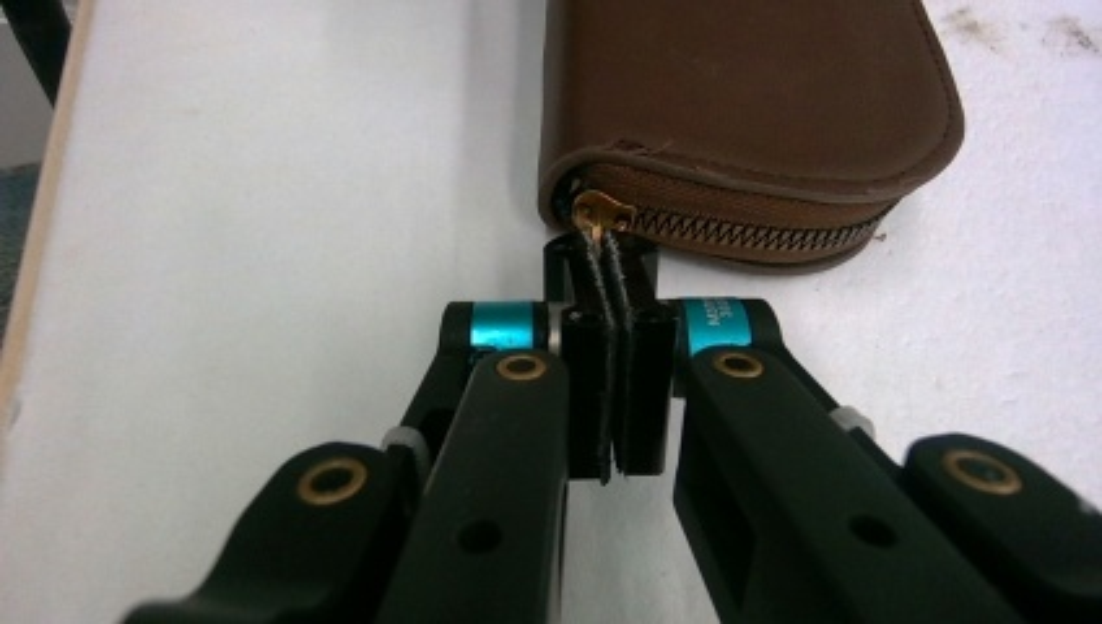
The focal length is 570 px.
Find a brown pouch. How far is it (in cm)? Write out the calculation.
Location: (747, 100)
Opposite edges: (544, 132), (962, 132)
Span in pixels = 962 − 544 = 418 px
Actual span ≈ 8.2 cm
Distance = focal length × actual span / span in pixels = 570 × 8.2 / 418 = 11.2 cm
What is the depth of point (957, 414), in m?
0.112
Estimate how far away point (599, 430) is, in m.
0.084
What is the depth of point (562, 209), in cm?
10.1
